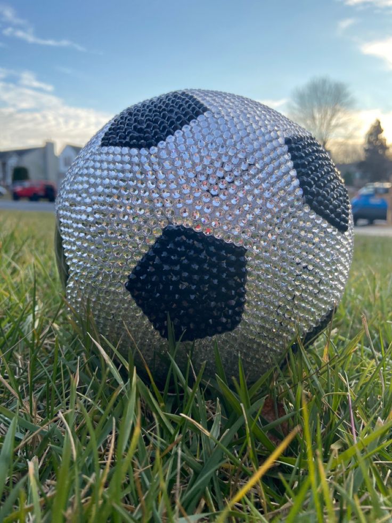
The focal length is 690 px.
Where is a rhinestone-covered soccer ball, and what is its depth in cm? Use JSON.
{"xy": [205, 230], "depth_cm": 50.1}
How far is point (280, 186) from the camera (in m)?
0.504
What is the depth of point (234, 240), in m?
0.502
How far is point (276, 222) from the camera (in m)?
0.503
